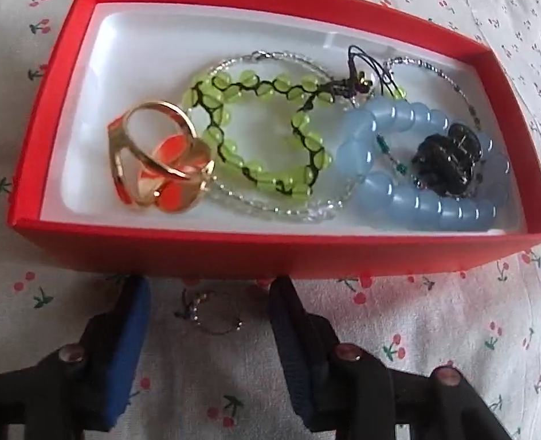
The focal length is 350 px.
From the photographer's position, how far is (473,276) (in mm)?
151

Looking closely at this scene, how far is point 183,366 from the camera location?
4.19 inches

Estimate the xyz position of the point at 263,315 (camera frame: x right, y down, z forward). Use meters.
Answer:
(-0.002, 0.033, 0.119)

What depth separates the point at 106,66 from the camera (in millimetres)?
96

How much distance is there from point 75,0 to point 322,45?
0.09m

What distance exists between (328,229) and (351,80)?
52 mm

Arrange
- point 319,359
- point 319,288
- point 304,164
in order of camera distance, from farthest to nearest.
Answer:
1. point 319,288
2. point 304,164
3. point 319,359

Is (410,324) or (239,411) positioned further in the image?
(410,324)

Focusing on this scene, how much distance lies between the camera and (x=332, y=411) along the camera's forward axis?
0.229ft

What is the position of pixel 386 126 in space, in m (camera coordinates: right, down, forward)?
(0.040, -0.030, 0.112)

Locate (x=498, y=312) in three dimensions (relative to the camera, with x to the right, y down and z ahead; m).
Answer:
(0.115, 0.046, 0.144)

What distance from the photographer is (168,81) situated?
101mm

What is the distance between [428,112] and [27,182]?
132 mm

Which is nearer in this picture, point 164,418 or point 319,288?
point 164,418

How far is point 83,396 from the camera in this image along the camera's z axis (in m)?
0.06

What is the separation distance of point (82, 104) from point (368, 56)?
10.3cm

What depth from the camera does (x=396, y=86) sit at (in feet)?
0.41

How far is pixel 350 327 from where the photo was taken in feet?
0.41

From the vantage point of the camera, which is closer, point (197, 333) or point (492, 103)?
point (197, 333)

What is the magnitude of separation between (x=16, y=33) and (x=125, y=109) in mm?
100

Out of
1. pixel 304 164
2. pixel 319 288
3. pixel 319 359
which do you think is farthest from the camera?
pixel 319 288

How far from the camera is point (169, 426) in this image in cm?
9.8

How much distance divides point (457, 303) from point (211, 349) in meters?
0.11
